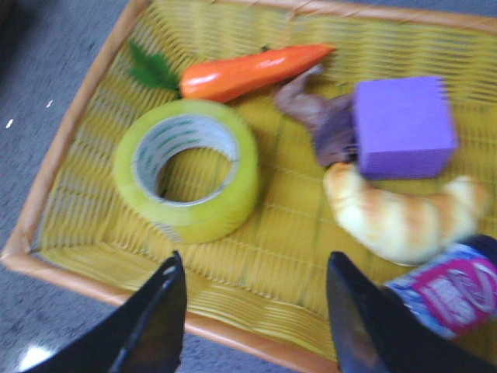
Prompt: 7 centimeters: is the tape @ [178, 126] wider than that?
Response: Yes.

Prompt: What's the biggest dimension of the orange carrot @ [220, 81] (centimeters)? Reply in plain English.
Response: Maybe 13 centimeters.

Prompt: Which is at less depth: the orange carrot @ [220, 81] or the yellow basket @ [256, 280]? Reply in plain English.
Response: The yellow basket, it seems.

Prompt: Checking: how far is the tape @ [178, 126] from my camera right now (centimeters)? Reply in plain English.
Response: Looks like 32 centimeters.

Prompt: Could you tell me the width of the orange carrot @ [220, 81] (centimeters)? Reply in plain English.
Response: I'd estimate 3 centimeters.

